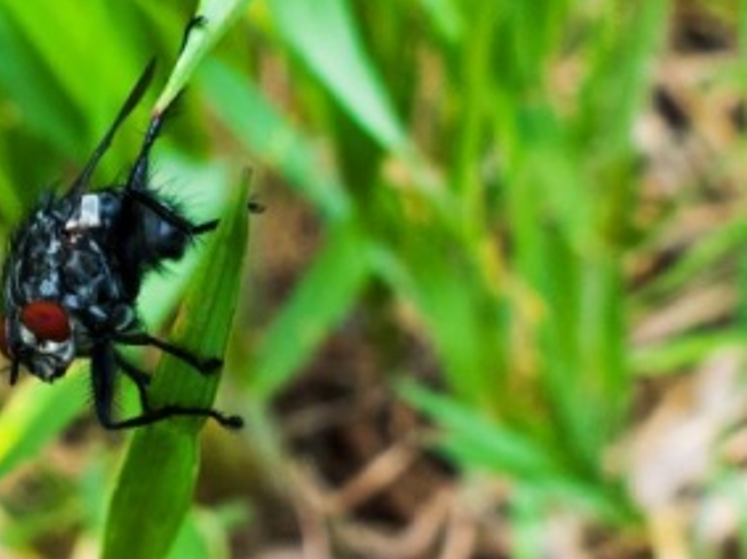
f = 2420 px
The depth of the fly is 78 mm.
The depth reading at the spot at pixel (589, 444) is 101 mm.
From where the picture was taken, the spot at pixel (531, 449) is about 100 mm away.
